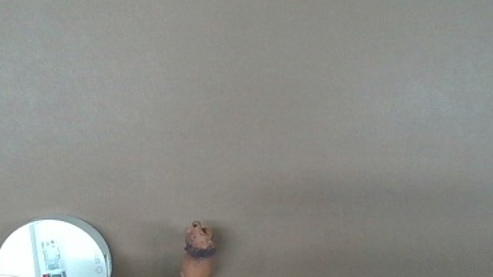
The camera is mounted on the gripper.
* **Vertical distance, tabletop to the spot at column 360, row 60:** 0.0 cm.
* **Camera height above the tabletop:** 58.3 cm.
